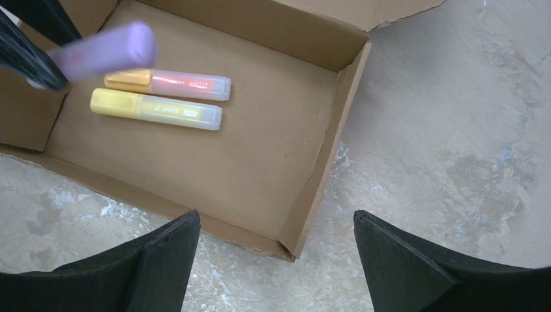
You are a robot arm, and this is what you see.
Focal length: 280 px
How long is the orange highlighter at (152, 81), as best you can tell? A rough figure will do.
Around 116 mm
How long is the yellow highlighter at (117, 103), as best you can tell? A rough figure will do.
Around 116 mm
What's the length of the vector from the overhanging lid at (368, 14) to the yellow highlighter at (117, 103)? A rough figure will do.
Around 233 mm
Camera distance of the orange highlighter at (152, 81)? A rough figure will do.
Around 260 mm
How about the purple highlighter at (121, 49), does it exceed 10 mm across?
Yes
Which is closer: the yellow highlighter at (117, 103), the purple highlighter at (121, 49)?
The purple highlighter
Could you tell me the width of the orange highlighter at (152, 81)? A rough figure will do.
Around 22 mm
